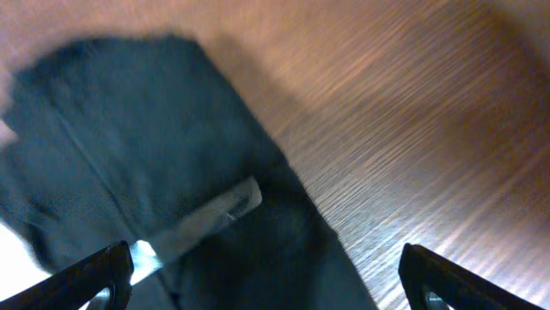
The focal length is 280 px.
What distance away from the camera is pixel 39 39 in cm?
16.3

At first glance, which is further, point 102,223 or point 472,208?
point 472,208

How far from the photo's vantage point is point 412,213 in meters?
0.181

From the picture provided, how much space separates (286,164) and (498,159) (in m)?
0.148

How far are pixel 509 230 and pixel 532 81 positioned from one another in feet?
0.351

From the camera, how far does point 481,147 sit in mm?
190

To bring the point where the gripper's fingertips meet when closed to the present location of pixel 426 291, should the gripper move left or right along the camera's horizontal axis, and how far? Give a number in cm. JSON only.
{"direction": "right", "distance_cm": 4.6}

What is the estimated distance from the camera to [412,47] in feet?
0.620

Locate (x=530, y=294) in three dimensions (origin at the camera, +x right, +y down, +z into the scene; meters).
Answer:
(0.173, 0.094, 0.186)

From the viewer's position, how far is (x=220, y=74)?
0.174 metres

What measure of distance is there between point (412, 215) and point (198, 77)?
0.534ft

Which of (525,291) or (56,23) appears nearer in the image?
(56,23)

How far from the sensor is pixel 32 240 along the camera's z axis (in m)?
0.156

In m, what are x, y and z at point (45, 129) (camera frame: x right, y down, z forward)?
(-0.132, -0.014, 0.161)

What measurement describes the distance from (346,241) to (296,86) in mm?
103

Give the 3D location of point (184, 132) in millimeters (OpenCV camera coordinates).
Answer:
(-53, -13, 169)

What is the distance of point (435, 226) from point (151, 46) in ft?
0.704

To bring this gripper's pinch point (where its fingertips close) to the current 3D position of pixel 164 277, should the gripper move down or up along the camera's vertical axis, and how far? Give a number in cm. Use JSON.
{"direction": "down", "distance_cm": 3.7}

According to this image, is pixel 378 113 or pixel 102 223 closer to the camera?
pixel 102 223

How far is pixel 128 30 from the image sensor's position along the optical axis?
169 mm

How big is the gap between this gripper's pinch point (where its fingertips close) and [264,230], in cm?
7.6

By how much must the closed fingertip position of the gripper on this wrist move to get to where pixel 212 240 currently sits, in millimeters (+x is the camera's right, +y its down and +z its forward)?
(-35, 17, 71)

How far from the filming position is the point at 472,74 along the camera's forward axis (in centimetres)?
19.3

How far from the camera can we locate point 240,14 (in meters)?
0.177

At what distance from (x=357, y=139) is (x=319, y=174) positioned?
0.112 ft
